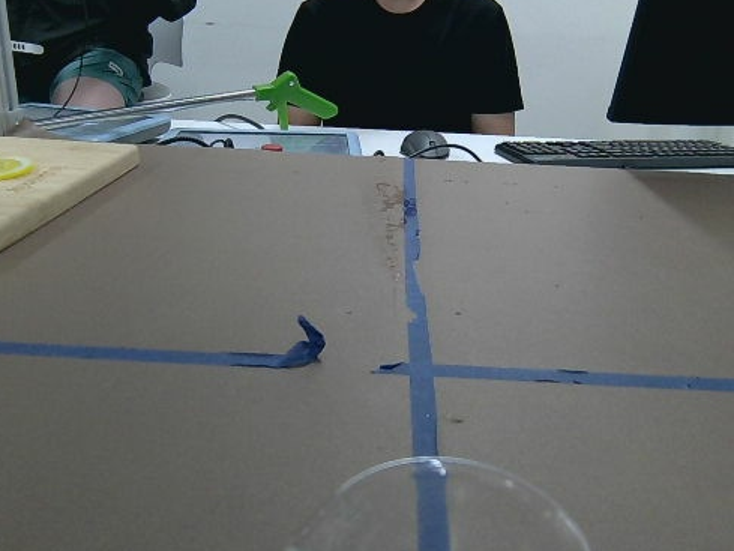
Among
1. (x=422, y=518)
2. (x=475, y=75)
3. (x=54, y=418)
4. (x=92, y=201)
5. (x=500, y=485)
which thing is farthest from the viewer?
(x=475, y=75)

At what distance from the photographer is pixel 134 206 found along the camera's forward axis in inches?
19.28

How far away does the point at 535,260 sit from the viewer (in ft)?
1.409

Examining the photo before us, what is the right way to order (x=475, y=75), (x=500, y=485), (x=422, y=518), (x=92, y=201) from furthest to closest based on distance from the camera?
(x=475, y=75) → (x=92, y=201) → (x=500, y=485) → (x=422, y=518)

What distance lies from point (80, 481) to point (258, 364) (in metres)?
0.091

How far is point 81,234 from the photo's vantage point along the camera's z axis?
43.4 cm

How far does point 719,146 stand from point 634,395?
44.69 inches

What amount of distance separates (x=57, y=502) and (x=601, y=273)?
0.315 m

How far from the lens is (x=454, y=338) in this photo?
1.078 feet

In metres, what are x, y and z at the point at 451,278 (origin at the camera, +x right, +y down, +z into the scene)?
(0.048, 0.002, 0.395)

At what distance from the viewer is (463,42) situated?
1380mm

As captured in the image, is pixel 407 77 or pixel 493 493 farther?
pixel 407 77

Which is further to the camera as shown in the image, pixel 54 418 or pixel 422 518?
pixel 54 418

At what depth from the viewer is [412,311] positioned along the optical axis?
0.353 metres

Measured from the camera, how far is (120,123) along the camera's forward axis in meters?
1.097

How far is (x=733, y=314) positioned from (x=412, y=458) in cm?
22.2

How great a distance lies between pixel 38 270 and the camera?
0.379 metres

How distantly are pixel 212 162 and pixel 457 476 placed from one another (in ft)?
1.475

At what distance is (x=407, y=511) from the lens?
210 millimetres

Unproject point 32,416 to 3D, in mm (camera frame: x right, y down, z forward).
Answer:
(-122, 52, 256)

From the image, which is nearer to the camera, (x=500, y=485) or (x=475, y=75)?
(x=500, y=485)

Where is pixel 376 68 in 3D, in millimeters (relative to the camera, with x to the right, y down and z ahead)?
(18, -420, 1400)

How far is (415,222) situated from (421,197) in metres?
0.063
